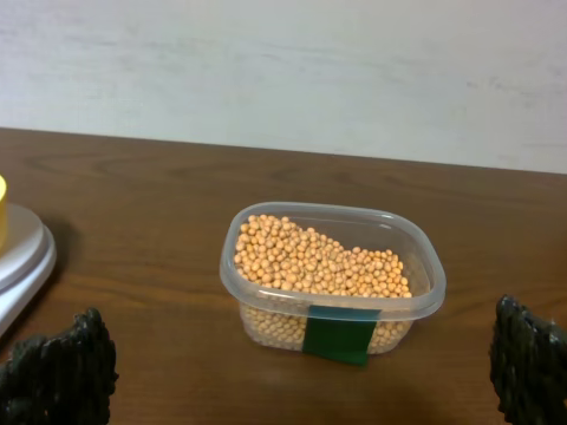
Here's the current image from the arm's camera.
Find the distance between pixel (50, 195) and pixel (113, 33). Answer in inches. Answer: Roughly 9.5 inches in a straight line.
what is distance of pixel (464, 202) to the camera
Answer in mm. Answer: Roughly 512 millimeters.
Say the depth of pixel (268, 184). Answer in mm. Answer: Around 513 millimeters.
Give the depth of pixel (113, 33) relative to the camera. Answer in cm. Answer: Around 52.8 centimeters.
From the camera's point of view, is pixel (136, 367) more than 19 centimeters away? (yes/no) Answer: Yes
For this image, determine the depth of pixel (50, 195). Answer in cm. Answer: It's about 45.3 centimeters away.
